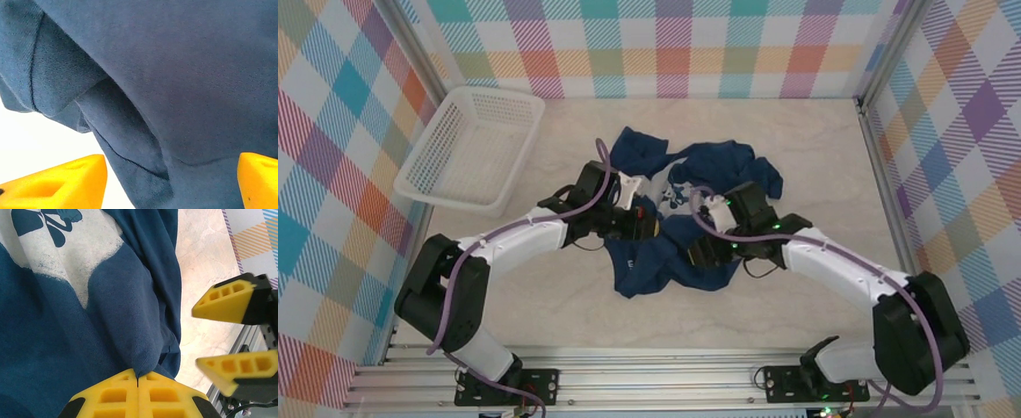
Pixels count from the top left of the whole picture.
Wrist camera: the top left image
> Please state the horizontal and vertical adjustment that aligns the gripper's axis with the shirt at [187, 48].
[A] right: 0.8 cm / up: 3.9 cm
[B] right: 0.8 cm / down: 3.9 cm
A
